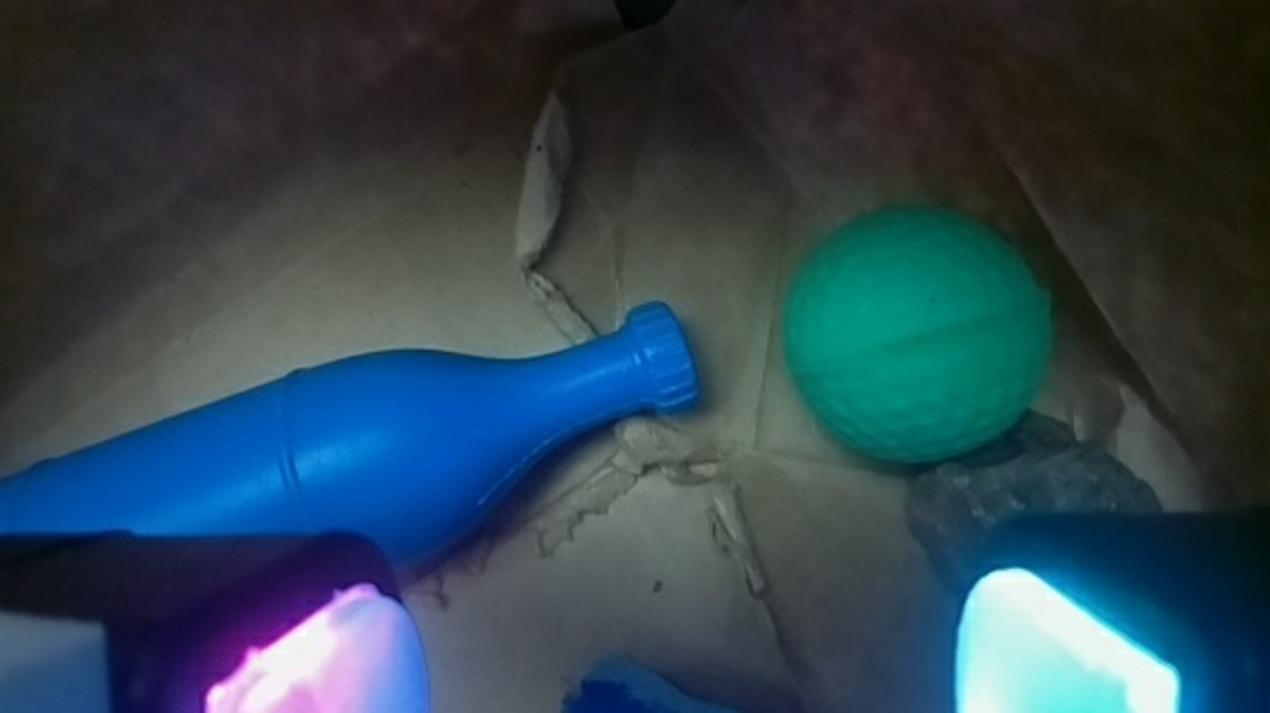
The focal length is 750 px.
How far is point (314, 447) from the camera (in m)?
0.10
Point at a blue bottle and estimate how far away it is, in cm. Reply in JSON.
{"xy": [364, 445], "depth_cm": 10.5}
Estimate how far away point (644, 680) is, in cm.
10.7
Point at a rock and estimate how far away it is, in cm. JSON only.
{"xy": [1022, 488], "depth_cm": 10.4}
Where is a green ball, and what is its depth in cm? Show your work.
Position in the image: (914, 332)
Edges: (783, 335), (1052, 335)
Span in the image = 1052 - 783 = 269 px
Physical span ~ 4.0 cm
Distance = focal length * physical span / span in the image = 750 * 4.0 / 269 = 11.2 cm
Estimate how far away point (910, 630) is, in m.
0.12
